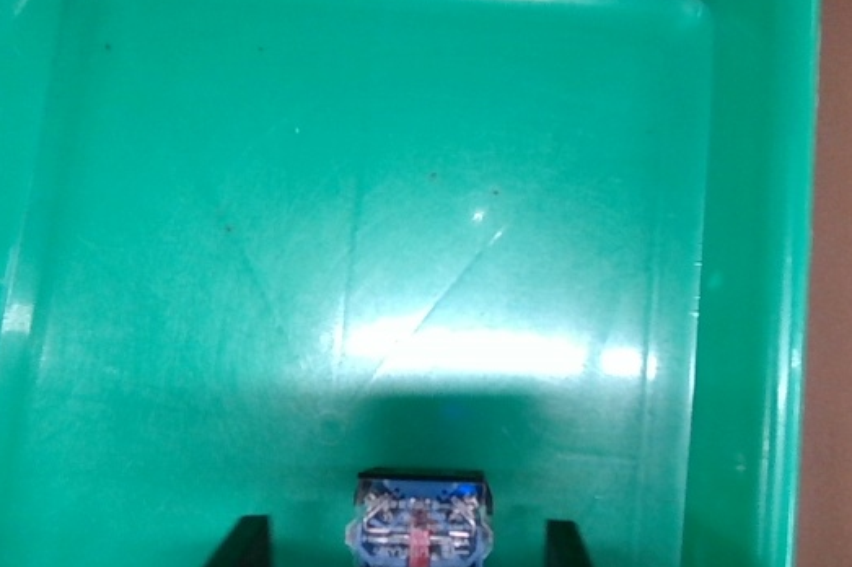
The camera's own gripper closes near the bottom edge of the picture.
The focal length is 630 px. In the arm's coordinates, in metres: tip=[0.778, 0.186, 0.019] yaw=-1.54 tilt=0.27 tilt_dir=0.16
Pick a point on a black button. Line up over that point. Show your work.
Black button: pixel (417, 554)
Where the gripper would land: (412, 548)
Offset right in the image ≈ 0.002 m
Offset up in the image ≈ 0.000 m
Image right, in the arm's axes = (cos(yaw), sin(yaw)) = (cos(-1.54), sin(-1.54)) = (0.031, -1.000)
Image up, in the arm's axes = (-sin(yaw), cos(yaw)) = (1.000, 0.031)
Move = offset right · image right + offset up · image up = 0.002 · (0.031, -1.000) + 0.000 · (1.000, 0.031) = (0.000, -0.002) m
Target = tip + move = (0.778, 0.186) + (0.000, -0.002) = (0.778, 0.184) m
Length of the move = √(0.000² + (-0.002)²) = 0.002 m
Lined up before moving (within 0.02 m)? 0.002 < 0.02, so yes
